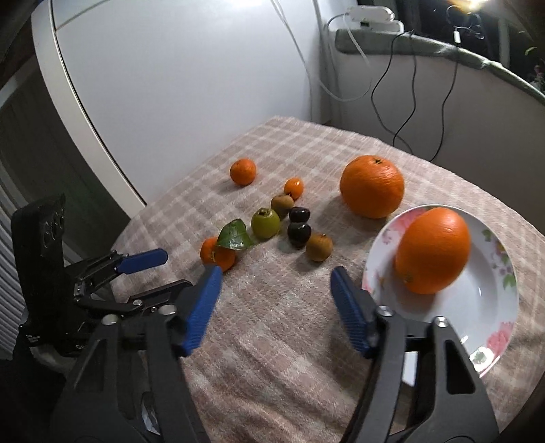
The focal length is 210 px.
- In this image, which is closer: point (412, 130) or point (277, 156)? Tell me briefly.
- Looking at point (412, 130) and point (277, 156), the camera sits closer to point (277, 156).
- In this image, which is closer: point (234, 63) or point (424, 270)? Tell me briefly.
- Looking at point (234, 63) and point (424, 270), the camera sits closer to point (424, 270).
- In this image, which is closer: point (285, 214) or point (346, 366)? Tell me briefly.
- Looking at point (285, 214) and point (346, 366), the camera sits closer to point (346, 366).
